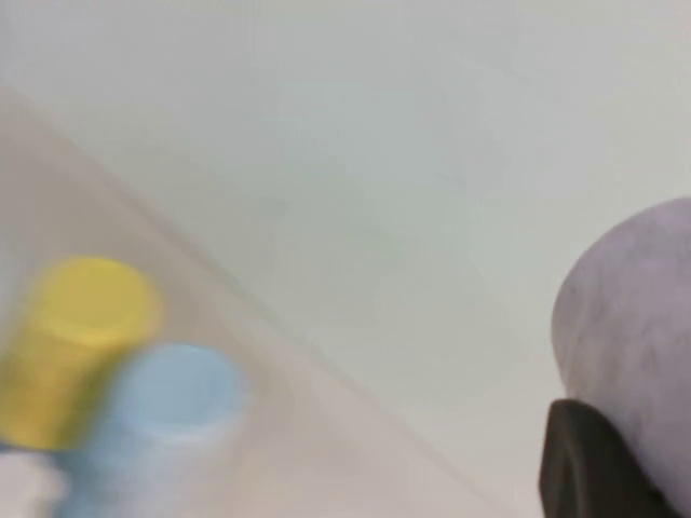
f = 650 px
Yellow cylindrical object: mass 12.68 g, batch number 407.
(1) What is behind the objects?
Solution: A plain, pale wall
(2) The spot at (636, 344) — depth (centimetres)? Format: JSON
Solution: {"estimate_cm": 11.1}
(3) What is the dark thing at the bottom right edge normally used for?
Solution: Gripping objects
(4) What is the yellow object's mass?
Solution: The yellow object's mass is 12.68 g.
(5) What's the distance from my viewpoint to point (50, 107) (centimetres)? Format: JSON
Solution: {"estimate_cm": 60.9}
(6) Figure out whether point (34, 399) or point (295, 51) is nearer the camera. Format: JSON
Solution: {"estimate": "point (34, 399)"}
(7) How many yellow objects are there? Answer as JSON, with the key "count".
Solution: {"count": 1}
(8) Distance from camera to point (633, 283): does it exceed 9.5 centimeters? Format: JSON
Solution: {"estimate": true}
